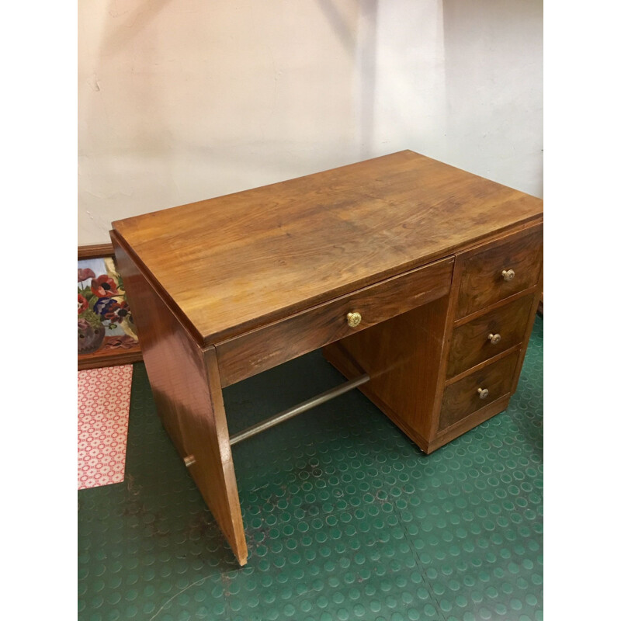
Operator: How far is the desk side panel seen at (185, 399) away from the drawer front seen at (330, 322) in meters?
Robot: around 0.42 m
Operator: wondering how long the desk side panel seen at (185, 399) is
(Unit: meters)
Robot: around 0.83 m
